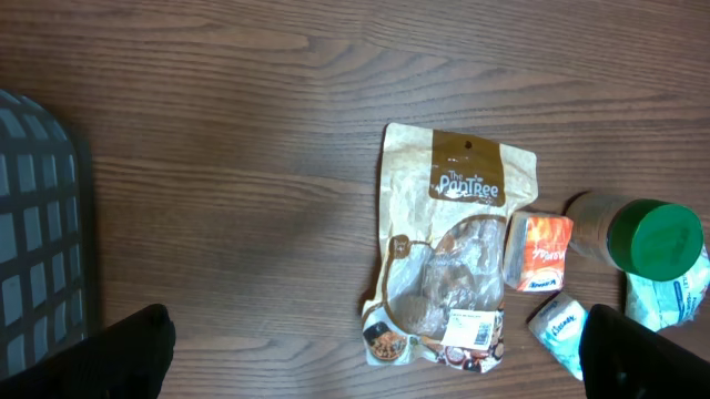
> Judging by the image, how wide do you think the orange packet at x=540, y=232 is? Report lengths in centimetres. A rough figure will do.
5 cm.
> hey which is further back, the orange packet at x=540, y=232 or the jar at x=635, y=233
The orange packet.
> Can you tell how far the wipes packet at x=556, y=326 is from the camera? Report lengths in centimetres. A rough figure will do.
36 cm.
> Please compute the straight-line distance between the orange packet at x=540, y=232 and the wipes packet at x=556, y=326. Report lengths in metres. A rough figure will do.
0.10 m.
